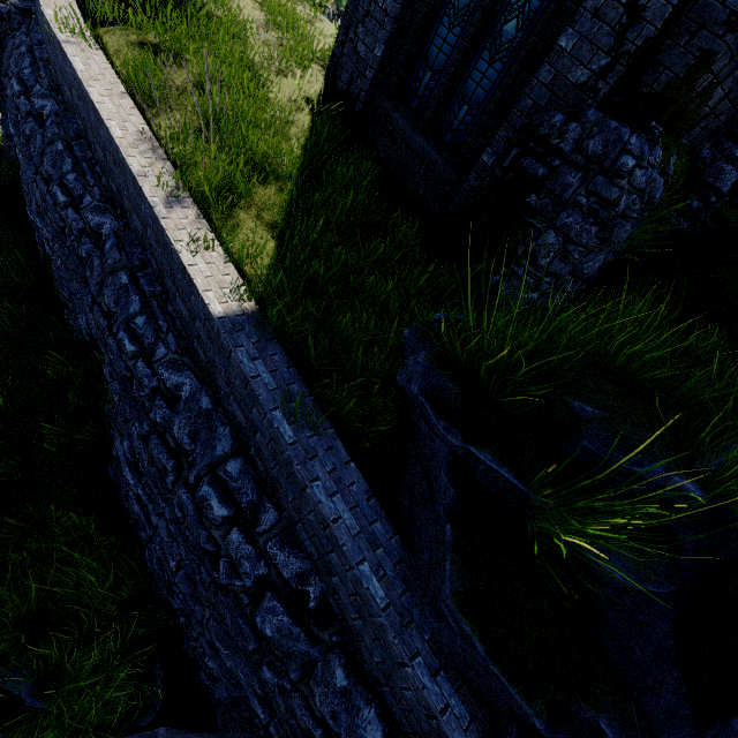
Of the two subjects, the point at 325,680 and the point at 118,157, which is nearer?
the point at 325,680

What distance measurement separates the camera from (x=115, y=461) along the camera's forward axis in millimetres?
5887

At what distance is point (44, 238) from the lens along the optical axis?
687 cm

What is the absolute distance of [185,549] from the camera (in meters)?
4.30

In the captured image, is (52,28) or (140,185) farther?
(52,28)

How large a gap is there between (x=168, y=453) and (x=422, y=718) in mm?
3587

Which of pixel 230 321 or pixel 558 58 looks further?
pixel 558 58

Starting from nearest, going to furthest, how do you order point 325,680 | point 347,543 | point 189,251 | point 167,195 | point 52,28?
point 347,543 → point 325,680 → point 189,251 → point 167,195 → point 52,28

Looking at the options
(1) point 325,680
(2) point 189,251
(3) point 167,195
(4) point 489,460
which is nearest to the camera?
(4) point 489,460

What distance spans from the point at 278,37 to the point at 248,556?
11412 millimetres

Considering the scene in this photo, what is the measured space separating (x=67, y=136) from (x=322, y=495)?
6803 millimetres

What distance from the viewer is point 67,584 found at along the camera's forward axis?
512cm

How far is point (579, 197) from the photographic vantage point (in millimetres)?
4629

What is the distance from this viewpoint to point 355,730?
3072 mm

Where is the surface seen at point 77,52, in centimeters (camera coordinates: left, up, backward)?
(415, 451, -526)

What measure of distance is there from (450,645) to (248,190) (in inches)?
214

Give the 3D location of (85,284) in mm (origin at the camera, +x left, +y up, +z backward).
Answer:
(4064, 1217, -5297)

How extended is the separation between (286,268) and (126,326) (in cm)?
214

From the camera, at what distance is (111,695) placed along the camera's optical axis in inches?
175

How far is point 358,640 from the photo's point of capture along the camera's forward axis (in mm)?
3246

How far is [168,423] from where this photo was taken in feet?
14.2

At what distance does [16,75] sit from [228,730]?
10.8 m

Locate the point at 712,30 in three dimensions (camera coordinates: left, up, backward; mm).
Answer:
(-3537, 3490, -3805)
